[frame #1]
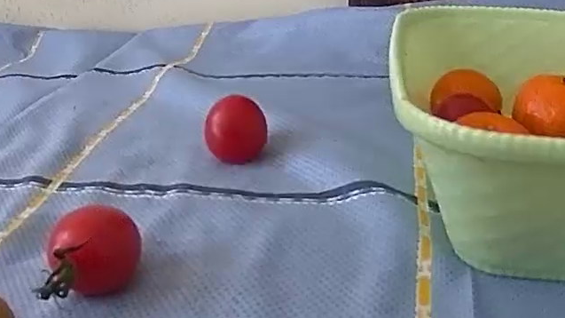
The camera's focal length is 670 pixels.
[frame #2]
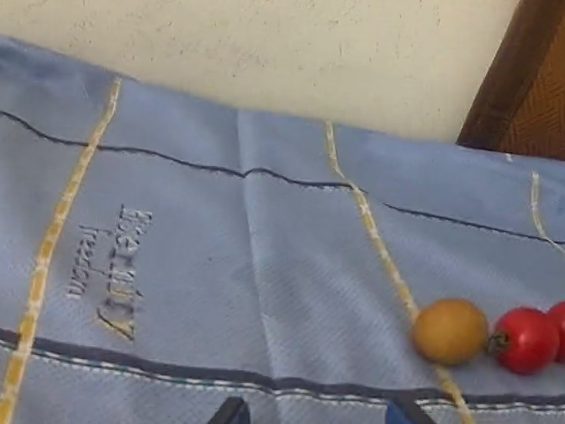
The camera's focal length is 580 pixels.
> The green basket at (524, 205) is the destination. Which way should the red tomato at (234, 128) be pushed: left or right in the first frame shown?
Right.
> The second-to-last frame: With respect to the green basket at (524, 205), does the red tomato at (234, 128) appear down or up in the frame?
Up.
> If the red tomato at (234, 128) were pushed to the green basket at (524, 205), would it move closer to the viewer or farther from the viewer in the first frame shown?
Closer.
